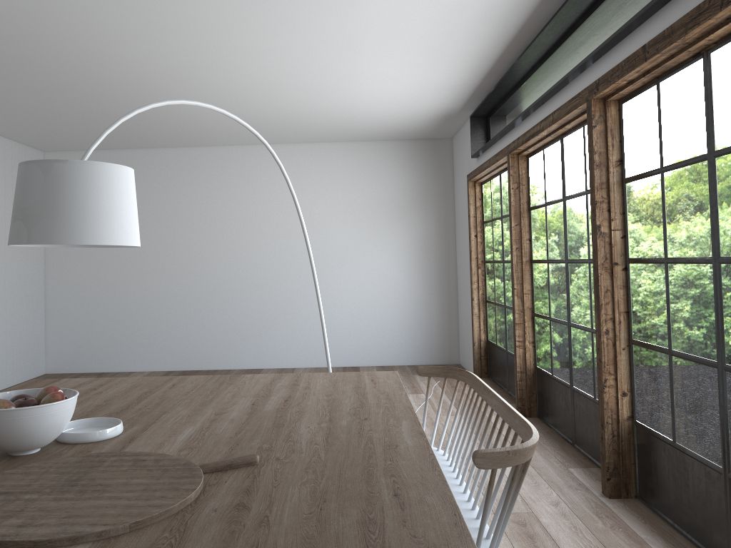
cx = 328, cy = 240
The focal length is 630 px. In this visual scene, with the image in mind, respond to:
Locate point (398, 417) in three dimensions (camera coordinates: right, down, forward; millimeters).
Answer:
(248, 629, 2234)

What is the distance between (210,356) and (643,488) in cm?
565

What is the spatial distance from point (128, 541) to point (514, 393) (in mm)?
5110

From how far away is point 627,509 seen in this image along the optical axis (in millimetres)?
3237

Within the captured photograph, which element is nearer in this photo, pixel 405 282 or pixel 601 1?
pixel 601 1

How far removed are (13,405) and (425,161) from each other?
666 cm

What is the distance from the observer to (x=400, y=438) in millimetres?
1972

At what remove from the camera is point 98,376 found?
772cm

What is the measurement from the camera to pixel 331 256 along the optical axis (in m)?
7.97

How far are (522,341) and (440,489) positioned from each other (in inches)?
154

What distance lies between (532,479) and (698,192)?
76.1 inches

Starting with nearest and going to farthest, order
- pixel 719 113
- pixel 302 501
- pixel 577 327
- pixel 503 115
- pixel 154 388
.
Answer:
pixel 302 501
pixel 719 113
pixel 154 388
pixel 577 327
pixel 503 115

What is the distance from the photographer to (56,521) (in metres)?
1.35

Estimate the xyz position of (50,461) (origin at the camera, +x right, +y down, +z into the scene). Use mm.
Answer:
(-782, 622, 1775)

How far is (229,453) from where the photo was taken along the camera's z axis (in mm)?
1865

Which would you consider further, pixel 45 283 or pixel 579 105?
pixel 45 283

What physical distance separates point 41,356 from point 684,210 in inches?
294

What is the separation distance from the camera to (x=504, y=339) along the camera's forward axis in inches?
243

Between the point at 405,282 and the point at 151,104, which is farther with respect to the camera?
the point at 405,282

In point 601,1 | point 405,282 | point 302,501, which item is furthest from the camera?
point 405,282

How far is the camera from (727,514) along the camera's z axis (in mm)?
2553

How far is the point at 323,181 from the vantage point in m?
8.01

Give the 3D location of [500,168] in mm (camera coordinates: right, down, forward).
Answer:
(1600, -677, 5910)
